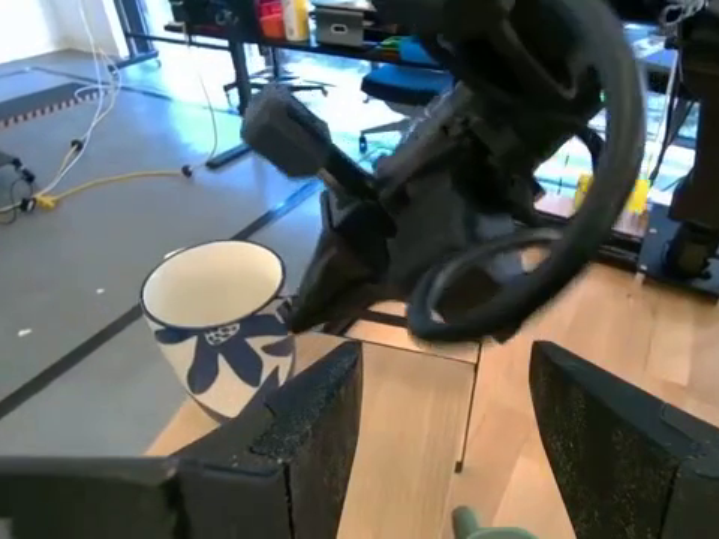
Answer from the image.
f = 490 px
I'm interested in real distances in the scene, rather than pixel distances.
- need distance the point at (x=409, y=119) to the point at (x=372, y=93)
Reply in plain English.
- A straight line from the point at (x=409, y=119) to the point at (x=372, y=93) would be 1.2 feet long.
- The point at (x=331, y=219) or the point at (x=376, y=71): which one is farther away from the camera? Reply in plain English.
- Depth comparison of the point at (x=331, y=219) and the point at (x=376, y=71): the farther is the point at (x=376, y=71).
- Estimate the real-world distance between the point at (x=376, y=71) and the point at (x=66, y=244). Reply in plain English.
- The segment joining the point at (x=376, y=71) and the point at (x=66, y=244) has a length of 6.1 feet.
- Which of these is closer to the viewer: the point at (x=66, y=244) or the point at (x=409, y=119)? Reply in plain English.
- Depth-wise, of the point at (x=66, y=244) and the point at (x=409, y=119), the nearer is the point at (x=66, y=244).
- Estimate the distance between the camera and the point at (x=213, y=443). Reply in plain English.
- The distance from the camera to the point at (x=213, y=443) comes out to 0.2 feet.
